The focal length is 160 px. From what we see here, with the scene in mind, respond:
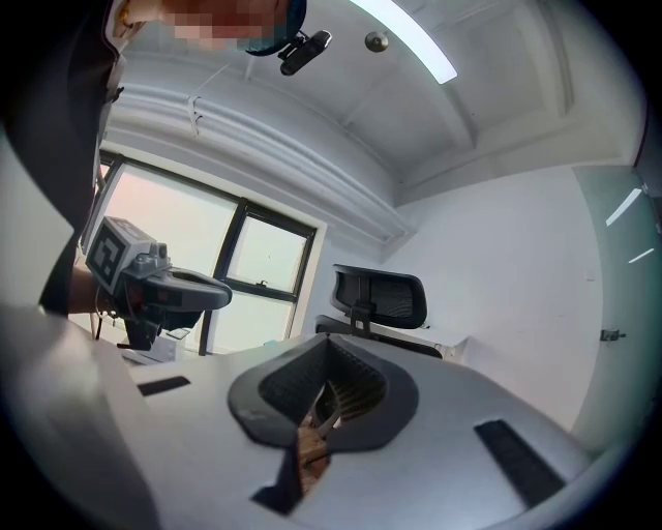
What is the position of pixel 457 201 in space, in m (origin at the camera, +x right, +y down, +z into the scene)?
(1.459, -0.701, 1.450)

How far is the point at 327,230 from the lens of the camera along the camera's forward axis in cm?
173.4

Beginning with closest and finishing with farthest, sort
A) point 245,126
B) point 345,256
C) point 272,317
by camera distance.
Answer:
point 245,126 → point 272,317 → point 345,256

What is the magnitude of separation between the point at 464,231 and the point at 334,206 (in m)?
1.46

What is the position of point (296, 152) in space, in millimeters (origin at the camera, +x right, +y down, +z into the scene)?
(-271, -846, 1052)

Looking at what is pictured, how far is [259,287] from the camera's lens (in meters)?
1.58

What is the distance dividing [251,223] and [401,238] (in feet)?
6.22

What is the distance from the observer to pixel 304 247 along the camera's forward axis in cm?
189.9

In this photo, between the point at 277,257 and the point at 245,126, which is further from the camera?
the point at 277,257

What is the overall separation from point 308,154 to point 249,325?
176.1 cm

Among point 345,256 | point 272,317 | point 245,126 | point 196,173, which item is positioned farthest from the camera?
point 345,256

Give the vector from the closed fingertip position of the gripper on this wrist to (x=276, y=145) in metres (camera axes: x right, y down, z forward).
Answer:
(-0.406, -0.935, 0.881)

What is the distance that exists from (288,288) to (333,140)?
1.96m

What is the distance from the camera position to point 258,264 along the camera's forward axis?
161.3 centimetres

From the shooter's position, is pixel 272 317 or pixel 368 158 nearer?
pixel 272 317

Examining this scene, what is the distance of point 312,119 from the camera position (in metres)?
1.56

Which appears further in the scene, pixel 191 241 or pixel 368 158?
pixel 368 158

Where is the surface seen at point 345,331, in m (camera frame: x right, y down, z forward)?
(0.051, 0.243, 0.517)

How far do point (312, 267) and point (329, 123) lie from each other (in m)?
1.92

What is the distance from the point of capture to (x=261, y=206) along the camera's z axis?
1578mm

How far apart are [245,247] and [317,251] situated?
780 millimetres

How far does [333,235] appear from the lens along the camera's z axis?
1.80 meters

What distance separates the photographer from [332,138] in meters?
1.71

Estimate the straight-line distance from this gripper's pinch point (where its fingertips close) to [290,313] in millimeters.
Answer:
1823

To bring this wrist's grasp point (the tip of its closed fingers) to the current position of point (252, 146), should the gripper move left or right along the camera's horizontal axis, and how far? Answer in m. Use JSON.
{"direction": "left", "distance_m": 0.625}

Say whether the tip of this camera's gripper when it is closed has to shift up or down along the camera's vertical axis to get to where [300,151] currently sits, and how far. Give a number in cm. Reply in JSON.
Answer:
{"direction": "up", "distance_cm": 91.3}

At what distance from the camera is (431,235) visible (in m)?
1.66
